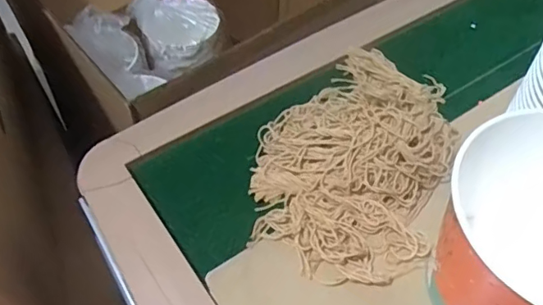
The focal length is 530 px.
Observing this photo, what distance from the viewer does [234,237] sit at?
476 millimetres

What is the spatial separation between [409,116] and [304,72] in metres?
0.136

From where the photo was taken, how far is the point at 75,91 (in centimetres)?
114.4

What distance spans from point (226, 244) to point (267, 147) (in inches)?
4.03

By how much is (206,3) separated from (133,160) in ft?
2.301

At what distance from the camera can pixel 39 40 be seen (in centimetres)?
100.4

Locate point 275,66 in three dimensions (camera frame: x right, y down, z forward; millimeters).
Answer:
(4, -97, 601)

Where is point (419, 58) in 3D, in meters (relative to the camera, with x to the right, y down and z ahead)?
(0.178, -0.113, 0.639)

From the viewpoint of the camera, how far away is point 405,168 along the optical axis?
0.478 meters

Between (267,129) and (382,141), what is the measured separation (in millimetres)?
114

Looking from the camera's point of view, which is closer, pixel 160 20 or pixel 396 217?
pixel 396 217

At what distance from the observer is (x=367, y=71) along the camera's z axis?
23.09 inches

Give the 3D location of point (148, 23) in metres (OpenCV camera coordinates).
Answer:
(-0.245, -0.258, 1.059)

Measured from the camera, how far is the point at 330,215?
0.467 meters

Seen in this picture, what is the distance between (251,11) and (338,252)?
1.001 metres

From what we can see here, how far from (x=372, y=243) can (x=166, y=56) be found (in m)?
0.723

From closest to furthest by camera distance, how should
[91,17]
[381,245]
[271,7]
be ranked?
[381,245]
[91,17]
[271,7]

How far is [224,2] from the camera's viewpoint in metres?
1.261

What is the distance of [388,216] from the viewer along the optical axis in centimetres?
47.4

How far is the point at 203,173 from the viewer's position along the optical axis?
0.516 meters

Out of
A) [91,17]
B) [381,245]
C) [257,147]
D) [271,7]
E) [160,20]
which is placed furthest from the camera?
[271,7]

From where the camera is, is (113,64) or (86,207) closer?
(86,207)

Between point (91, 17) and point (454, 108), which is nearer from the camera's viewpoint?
point (454, 108)
